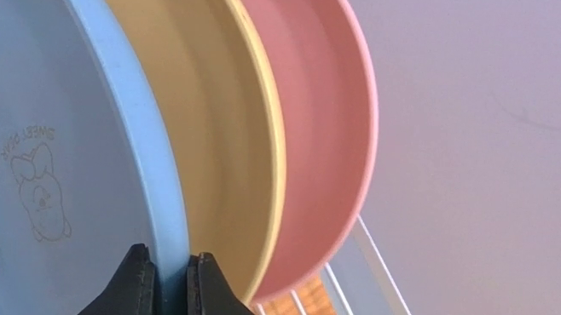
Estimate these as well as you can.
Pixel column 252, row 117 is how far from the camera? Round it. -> about 19 centimeters
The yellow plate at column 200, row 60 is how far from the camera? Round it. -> about 21 centimeters
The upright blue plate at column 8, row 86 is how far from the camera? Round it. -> about 17 centimeters
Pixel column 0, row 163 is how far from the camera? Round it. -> about 18 centimeters
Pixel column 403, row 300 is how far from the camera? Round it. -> about 47 centimeters
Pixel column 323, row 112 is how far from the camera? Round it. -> about 26 centimeters
